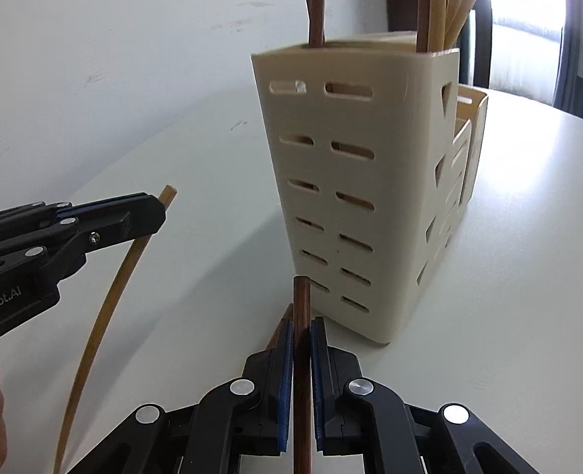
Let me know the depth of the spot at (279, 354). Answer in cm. The depth is 9.2 centimeters.
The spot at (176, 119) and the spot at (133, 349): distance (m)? Estimated: 0.620 meters.
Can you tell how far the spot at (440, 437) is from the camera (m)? 0.055 meters or so.
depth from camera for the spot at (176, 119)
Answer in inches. Around 26.5 inches.
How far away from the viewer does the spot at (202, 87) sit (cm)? 70.1 centimeters, roughly.
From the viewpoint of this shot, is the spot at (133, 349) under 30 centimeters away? yes
